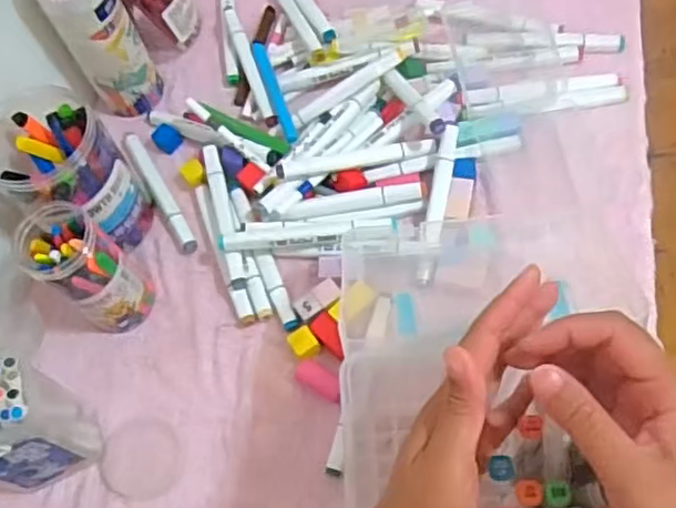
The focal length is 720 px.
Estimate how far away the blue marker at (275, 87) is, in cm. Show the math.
Opposite edges: (256, 41), (293, 143)
Actual span across the line of sight ≈ 10.6 cm
Apparent span = √((293 − 256)² + (143 − 41)²) = 109 px
Depth = focal length × actual span ÷ apparent span = 720 × 10.6 ÷ 109 = 70.0 cm
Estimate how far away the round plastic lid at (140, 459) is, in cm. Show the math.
Opposite edges: (140, 418), (140, 501)
Actual span across the line of sight ≈ 6.6 cm
Apparent span = 501 − 418 = 83 px
Depth = focal length × actual span ÷ apparent span = 720 × 6.6 ÷ 83 = 57.3 cm
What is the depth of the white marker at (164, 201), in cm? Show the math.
Opposite edges: (127, 134), (192, 252)
Actual span across the line of sight ≈ 12.8 cm
Apparent span = √((192 − 127)² + (252 − 134)²) = 135 px
Depth = focal length × actual span ÷ apparent span = 720 × 12.8 ÷ 135 = 68.3 cm
